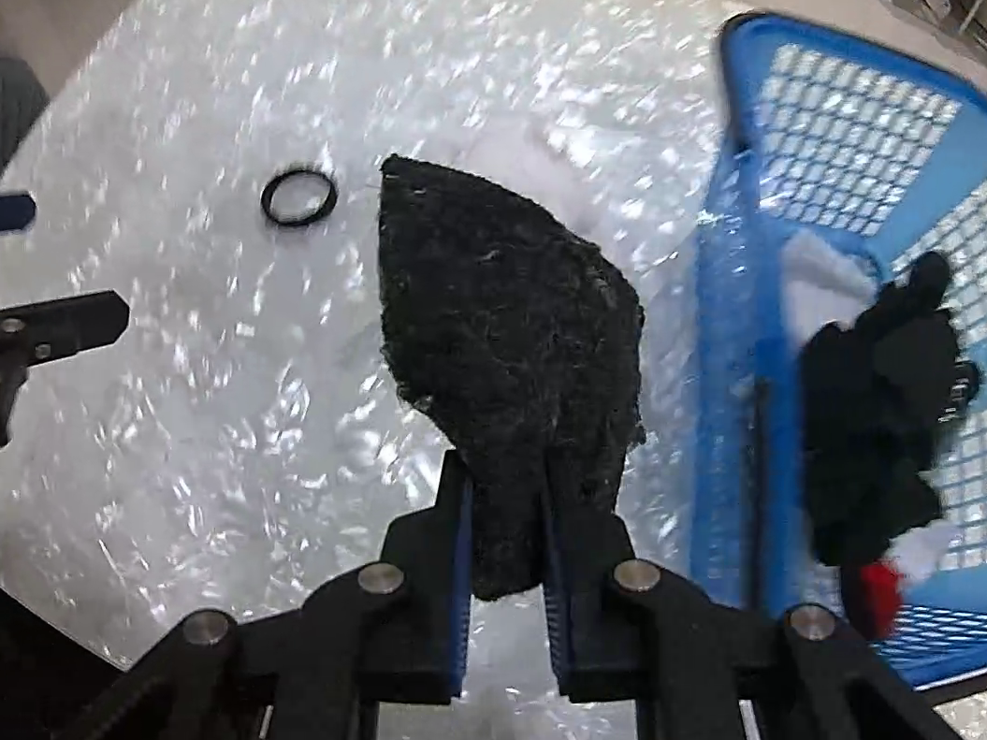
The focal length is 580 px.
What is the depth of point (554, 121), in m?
0.341
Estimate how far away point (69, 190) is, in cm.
32.4
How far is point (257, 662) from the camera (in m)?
0.060
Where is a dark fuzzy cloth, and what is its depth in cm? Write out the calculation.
Pixel: (510, 328)
Endpoints: (511, 191), (511, 595)
Size in the image = 595 - 191 = 404 px
Actual size ≈ 7.8 cm
Depth = focal length * actual size / size in the image = 580 * 7.8 / 404 = 11.2 cm
